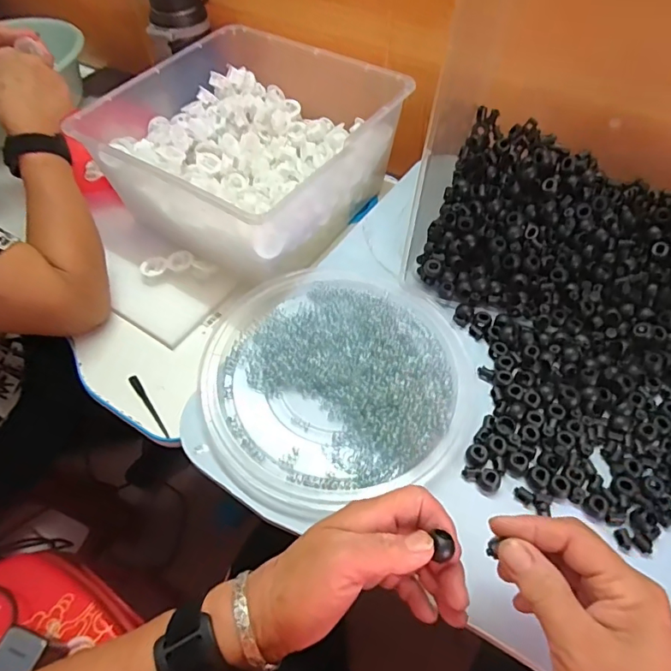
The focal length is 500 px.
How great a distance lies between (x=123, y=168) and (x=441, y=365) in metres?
0.42

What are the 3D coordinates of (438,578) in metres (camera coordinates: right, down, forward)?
(0.064, 0.151, 0.309)

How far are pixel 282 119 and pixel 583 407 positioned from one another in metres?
0.53

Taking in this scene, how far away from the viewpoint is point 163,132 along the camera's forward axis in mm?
614

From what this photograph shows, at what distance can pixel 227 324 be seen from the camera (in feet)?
1.54

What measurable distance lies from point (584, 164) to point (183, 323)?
0.45 meters

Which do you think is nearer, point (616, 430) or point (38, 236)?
point (616, 430)

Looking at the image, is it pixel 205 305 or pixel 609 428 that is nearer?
pixel 609 428

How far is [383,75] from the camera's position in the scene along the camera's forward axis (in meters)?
0.61

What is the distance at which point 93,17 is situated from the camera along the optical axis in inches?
35.19

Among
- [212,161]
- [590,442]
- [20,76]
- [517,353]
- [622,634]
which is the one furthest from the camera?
[212,161]

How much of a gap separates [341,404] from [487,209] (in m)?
0.25

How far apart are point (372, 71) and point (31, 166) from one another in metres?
0.40

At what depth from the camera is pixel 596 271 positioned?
1.579 feet

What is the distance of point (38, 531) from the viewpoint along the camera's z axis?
2.656ft

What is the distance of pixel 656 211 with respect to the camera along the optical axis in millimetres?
490

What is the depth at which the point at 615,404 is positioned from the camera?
42.7 centimetres

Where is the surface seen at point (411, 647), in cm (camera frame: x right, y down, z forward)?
(8.1, 33.2, 53.1)

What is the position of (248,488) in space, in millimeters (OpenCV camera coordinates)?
(-68, 120, 392)

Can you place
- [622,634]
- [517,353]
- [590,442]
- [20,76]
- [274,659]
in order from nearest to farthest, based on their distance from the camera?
1. [622,634]
2. [274,659]
3. [590,442]
4. [517,353]
5. [20,76]

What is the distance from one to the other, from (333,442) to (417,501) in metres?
0.12

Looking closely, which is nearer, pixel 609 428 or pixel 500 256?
pixel 609 428

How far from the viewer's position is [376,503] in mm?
305
